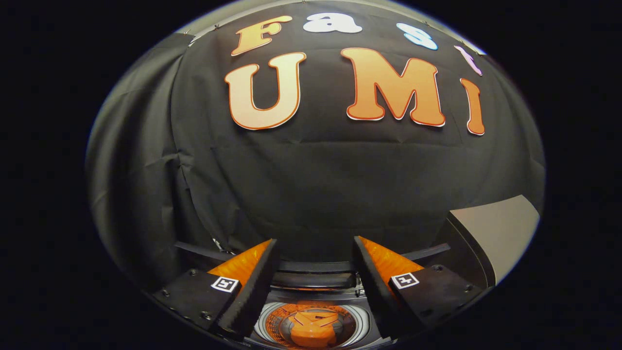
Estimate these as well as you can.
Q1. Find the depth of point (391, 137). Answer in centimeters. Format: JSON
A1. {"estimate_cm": 44.8}

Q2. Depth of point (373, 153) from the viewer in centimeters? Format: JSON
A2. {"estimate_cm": 47.8}

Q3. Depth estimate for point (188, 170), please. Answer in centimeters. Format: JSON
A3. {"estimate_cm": 47.2}

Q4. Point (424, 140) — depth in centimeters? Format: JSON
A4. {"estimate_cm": 43.2}

